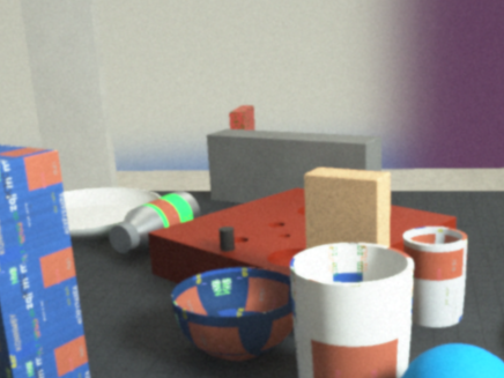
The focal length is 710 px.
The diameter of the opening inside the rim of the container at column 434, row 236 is 4.2 cm.
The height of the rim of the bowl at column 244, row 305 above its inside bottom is 4.4 cm.
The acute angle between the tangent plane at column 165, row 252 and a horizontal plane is 90 degrees.
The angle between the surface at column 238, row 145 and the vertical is 0 degrees.
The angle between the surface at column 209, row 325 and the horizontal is 86 degrees.
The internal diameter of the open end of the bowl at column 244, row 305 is 9.3 cm.
